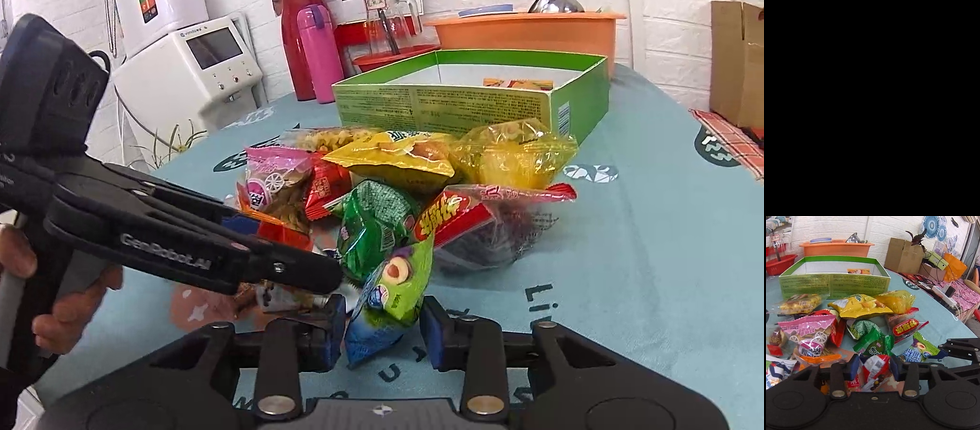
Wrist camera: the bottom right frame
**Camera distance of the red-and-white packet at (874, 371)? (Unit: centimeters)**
Approx. 12.4 cm

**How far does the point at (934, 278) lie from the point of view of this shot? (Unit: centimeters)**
Approx. 88.2 cm

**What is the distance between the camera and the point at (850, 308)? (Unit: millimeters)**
Approx. 176 mm

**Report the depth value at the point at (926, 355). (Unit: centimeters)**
Approx. 15.5 cm

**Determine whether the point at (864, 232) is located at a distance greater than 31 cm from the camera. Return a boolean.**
True

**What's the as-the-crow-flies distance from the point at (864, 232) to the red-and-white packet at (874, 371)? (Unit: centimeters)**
Approx. 79.2 cm

